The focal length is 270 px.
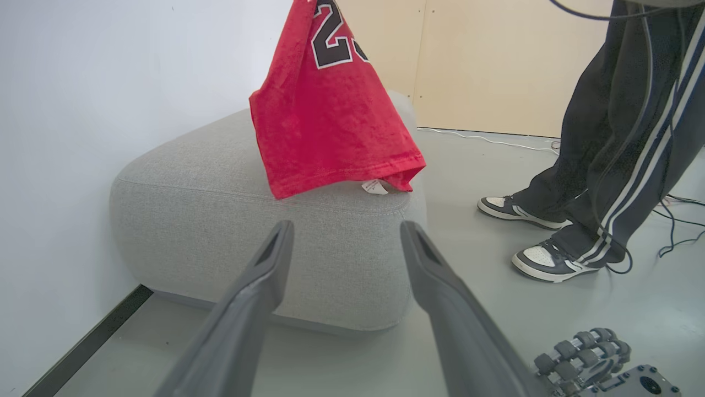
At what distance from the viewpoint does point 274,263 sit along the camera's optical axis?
0.267 ft

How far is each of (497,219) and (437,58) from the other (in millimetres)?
1255

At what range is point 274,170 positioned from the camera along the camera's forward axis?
34.1cm

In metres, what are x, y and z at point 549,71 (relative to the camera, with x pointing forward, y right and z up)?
(1.763, 1.319, 0.808)

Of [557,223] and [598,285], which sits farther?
[557,223]

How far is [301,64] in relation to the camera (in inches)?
11.84

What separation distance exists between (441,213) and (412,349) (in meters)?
0.575

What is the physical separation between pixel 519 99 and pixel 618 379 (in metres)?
1.975

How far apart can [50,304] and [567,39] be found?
8.261 ft

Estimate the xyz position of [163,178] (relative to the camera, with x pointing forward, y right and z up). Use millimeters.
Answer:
(420, -292, 23)

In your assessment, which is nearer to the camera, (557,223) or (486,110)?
(557,223)

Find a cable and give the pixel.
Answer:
[489, 139]

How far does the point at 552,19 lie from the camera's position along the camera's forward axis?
160.6cm

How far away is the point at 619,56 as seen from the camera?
1.752 ft

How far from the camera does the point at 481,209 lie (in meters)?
1.044

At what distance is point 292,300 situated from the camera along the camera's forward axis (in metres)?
0.434

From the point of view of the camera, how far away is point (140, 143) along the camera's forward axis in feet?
1.795

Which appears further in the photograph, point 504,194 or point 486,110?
point 486,110
